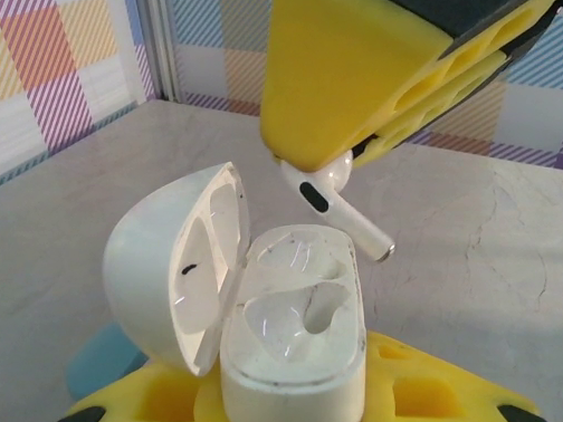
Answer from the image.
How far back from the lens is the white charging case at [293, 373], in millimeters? approximately 54mm
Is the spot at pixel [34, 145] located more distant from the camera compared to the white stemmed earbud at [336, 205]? yes
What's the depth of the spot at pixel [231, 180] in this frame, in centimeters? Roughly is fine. approximately 8cm
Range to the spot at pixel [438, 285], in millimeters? approximately 378mm
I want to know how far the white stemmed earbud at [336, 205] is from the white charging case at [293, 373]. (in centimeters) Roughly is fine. approximately 4cm
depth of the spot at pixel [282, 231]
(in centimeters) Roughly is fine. approximately 9cm
